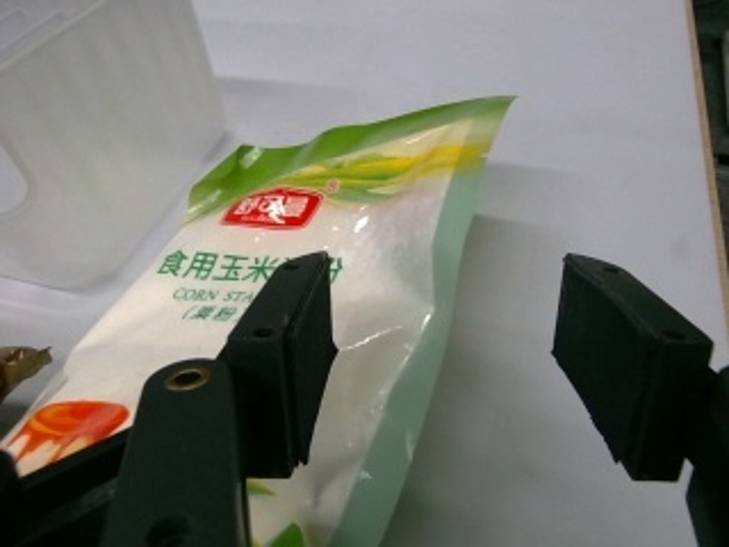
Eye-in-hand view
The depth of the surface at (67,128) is 18 cm.
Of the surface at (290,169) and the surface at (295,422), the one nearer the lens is the surface at (295,422).
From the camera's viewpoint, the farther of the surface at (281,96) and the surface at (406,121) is the surface at (281,96).
